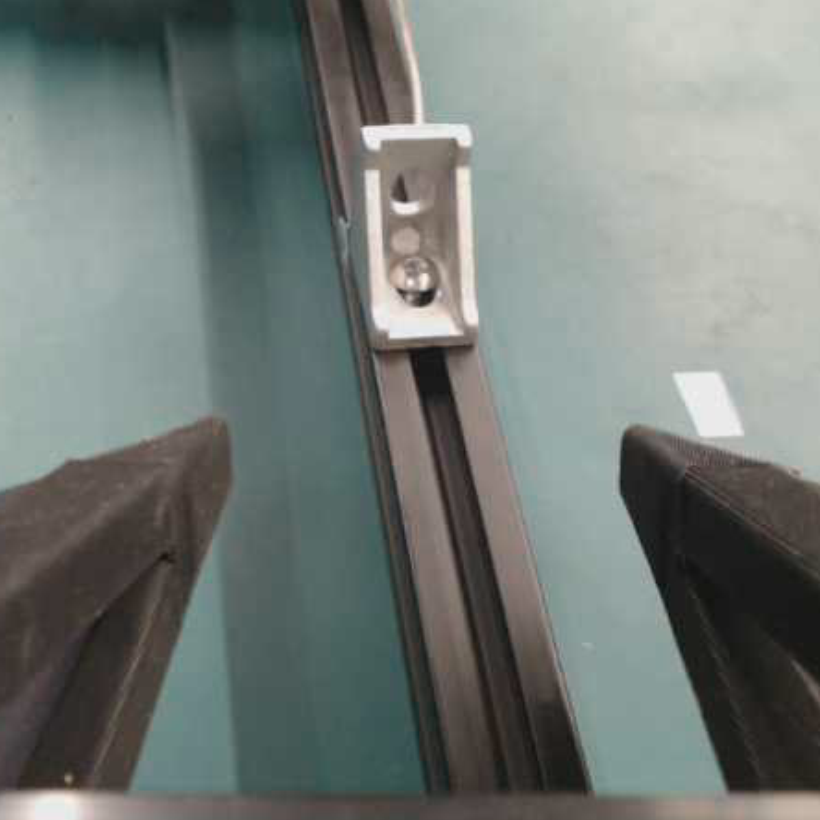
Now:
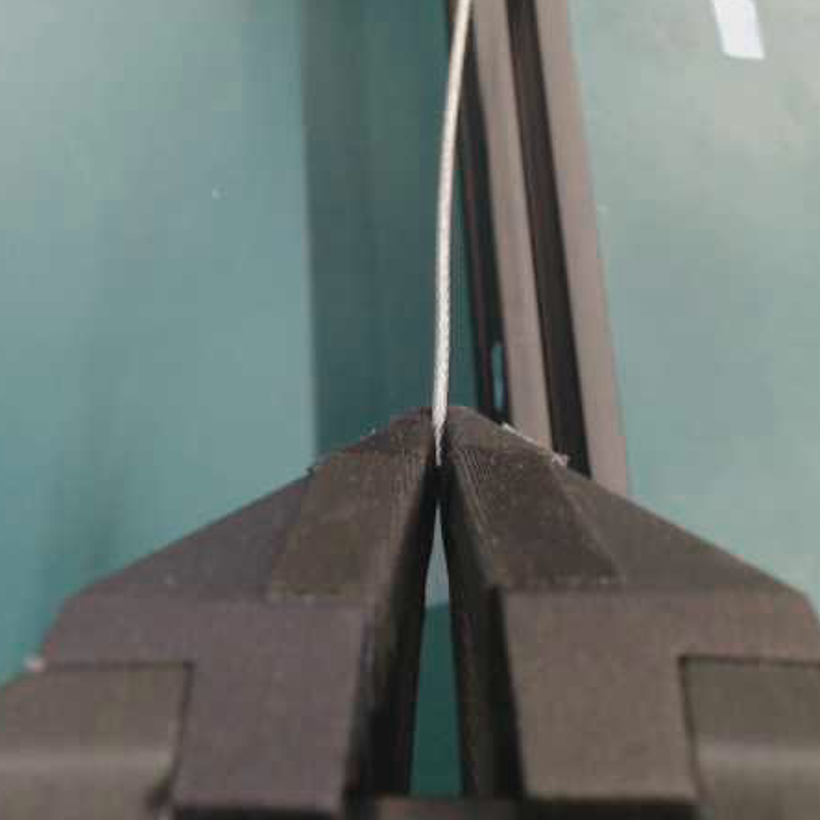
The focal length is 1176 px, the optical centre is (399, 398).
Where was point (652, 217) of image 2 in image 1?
[649, 641]
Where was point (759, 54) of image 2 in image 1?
[738, 431]
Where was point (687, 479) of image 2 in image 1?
out of view
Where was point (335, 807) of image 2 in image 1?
on the gripper
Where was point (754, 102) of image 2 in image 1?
hidden
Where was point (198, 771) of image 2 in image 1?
on the gripper
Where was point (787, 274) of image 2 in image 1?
out of view
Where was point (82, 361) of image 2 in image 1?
out of view
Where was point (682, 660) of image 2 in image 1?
on the gripper
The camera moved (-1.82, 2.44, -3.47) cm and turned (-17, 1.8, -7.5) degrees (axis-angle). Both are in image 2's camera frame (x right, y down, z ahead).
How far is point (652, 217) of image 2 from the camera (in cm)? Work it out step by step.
Same point in image 1: (649, 641)
Lens distortion: small
Without the rotation = (649, 641) rotated by (17, -1.8, 7.5) degrees = (596, 316)
Disparity in y = 316 - 217 = 99 px
Pixels from centre = 316 - 398 = -82 px
Depth = (focal length * move down - pixels from centre * move ahead) / disparity = (1176 * 2.44 - (-82) * (-3.47)) / 99 = (2869.44 - 284.54) / 99 = 2584.9 / 99 = 26.1 cm
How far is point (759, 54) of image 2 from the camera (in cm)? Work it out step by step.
Same point in image 1: (738, 431)
Lens distortion: small
Without the rotation = (738, 431) rotated by (17, -1.8, 7.5) degrees = (724, 120)
Disparity in y = 120 - 54 = 66 px
Pixels from centre = 120 - 398 = -278 px
Depth = (focal length * move down - pixels from centre * move ahead) / disparity = (1176 * 2.44 - (-278) * (-3.47)) / 66 = (2869.44 - 964.66) / 66 = 1904.78 / 66 = 28.9 cm
